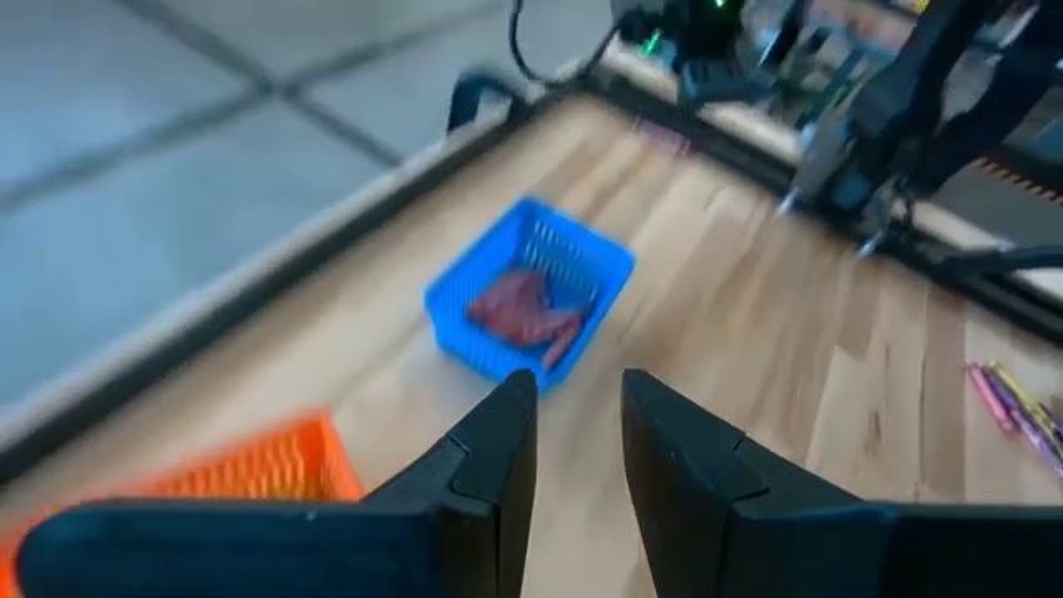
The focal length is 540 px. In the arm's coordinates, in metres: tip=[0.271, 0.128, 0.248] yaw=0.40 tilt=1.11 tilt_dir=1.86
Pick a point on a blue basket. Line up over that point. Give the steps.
Blue basket: pixel (532, 308)
Where the gripper would land: below the picture
Gap right in the picture ~ 0.039 m
Gap up in the picture ~ 0.246 m
Picture right, in the arm's axes = (cos(yaw), sin(yaw)) = (cos(0.40), sin(0.40)) = (0.921, 0.389)
Picture up, in the arm's axes = (-sin(yaw), cos(yaw)) = (-0.389, 0.921)
Move = gap right * picture right + gap up * picture up = 0.039 * (0.921, 0.389) + 0.246 * (-0.389, 0.921) = (-0.060, 0.242) m
Target = tip + move = (0.271, 0.128) + (-0.060, 0.242) = (0.211, 0.370) m
Distance to move = sqrt((-0.060)**2 + 0.242**2) = 0.249 m
Already lined up (within 0.02 m)? 0.249 >= 0.02, so no
